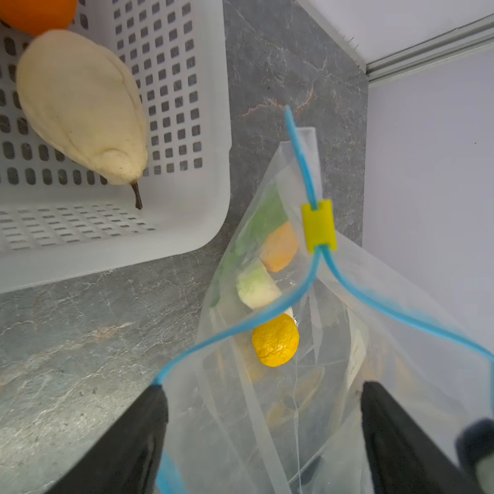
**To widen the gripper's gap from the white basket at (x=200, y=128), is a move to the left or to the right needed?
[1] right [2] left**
1

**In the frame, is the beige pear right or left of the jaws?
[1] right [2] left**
2

